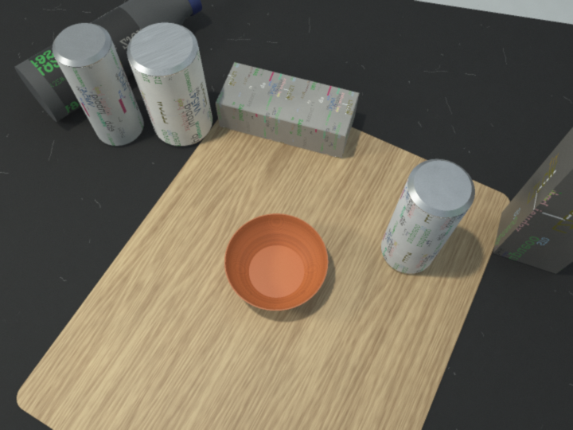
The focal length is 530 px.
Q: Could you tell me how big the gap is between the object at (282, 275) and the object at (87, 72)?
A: around 17.3 centimetres
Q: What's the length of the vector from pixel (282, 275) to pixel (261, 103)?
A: around 18.4 centimetres
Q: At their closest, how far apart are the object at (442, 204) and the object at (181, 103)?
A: around 22.5 centimetres
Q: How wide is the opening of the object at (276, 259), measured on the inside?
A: around 9.5 centimetres
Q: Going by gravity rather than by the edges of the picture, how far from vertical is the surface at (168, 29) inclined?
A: around 90 deg
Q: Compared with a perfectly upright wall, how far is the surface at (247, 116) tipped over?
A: around 0 deg
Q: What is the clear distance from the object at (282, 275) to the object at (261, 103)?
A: around 9.8 centimetres
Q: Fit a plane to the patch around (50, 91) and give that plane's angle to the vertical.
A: around 39 deg
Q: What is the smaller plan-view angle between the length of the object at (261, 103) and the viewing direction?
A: around 73 deg
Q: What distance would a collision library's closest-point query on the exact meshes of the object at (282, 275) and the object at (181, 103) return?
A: around 12.6 centimetres
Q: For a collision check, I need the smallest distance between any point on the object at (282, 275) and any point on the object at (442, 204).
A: around 5.8 centimetres
